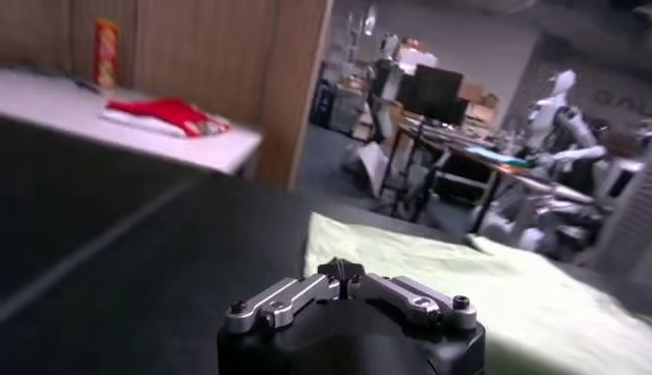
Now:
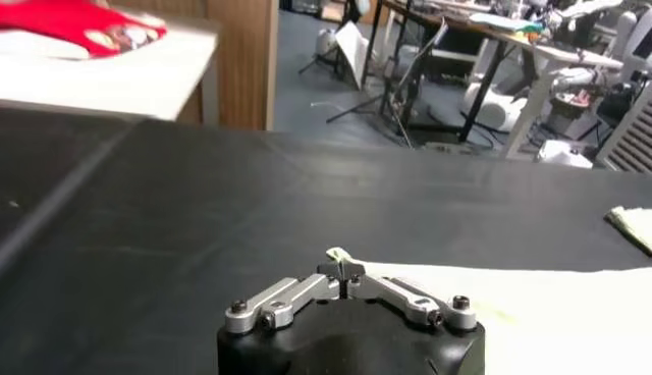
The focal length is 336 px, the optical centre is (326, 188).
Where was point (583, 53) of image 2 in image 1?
[556, 186]
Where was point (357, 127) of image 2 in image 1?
hidden
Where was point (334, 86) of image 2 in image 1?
[354, 192]
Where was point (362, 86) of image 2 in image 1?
[379, 196]
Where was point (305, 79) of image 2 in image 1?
[328, 184]
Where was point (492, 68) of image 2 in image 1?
[490, 193]
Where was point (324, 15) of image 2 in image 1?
[355, 135]
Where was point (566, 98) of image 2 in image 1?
[568, 230]
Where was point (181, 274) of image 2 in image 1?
[225, 232]
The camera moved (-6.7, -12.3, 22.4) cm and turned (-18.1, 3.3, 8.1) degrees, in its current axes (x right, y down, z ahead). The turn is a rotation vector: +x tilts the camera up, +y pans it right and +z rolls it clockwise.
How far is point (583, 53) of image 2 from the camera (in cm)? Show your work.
Same point in image 1: (556, 186)
Lens distortion: small
Without the rotation = (556, 186) rotated by (18.1, -3.3, -8.1) degrees = (533, 45)
Parallax in x = 533 − 583 = -50 px
Pixels from centre = 533 − 326 = 207 px
Depth = (focal length × move right − pixels from centre × move ahead) / parallax = (336 × (-6.7) − 207 × 22.4) / (-50) = (-2251.2 − 4636.8) / (-50) = -6888 / (-50) = 137.8 cm
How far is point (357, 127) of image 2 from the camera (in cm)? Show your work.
Same point in image 1: hidden, so can't triangulate
Estimated depth ≈ 233.0 cm
